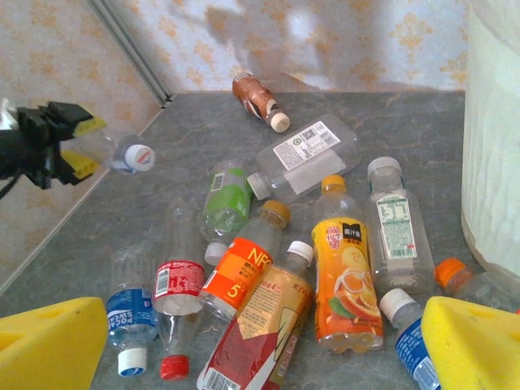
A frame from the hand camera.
Comparing the orange juice bottle near column 349, row 321 and the blue-and-white label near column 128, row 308, the object at the smaller distance from the gripper's fingertips is the orange juice bottle.
The side of the image the white-labelled bottle near column 322, row 149 must move toward to reach the blue-and-white label is the left.
the on-screen vertical direction for getting the white-labelled bottle near column 322, row 149 to the orange juice bottle near column 349, row 321 is down
the white-labelled bottle near column 322, row 149 is the destination; in depth from the camera, the orange juice bottle near column 349, row 321 goes farther
The horizontal direction the orange juice bottle near column 349, row 321 must move in the image to reach the blue-labelled bottle near column 132, row 331 is left.
In image terms, the vertical direction the blue-labelled bottle near column 132, row 331 must move to reach the white-labelled bottle near column 322, row 149 is up.
